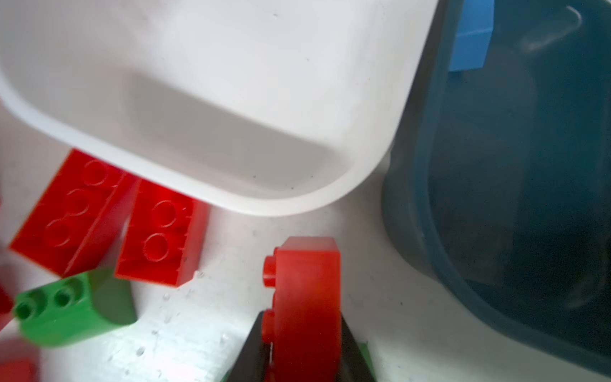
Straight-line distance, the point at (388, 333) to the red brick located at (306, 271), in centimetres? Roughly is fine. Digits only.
10
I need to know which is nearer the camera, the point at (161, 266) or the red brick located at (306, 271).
red brick located at (306, 271)
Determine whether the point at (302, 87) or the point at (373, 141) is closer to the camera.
point at (373, 141)
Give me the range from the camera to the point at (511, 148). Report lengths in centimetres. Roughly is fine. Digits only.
16
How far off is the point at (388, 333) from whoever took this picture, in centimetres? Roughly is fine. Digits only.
14
